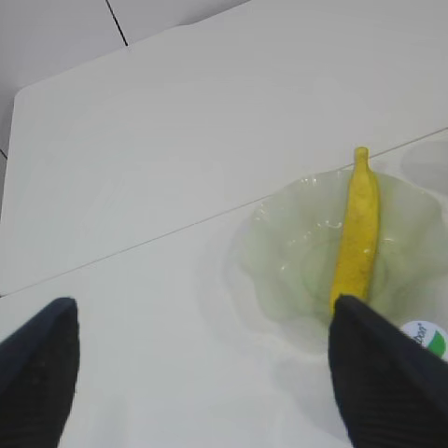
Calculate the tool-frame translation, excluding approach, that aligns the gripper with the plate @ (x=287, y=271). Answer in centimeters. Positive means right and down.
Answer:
(10.5, 19.1)
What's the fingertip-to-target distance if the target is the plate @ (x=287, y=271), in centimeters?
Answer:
43.8
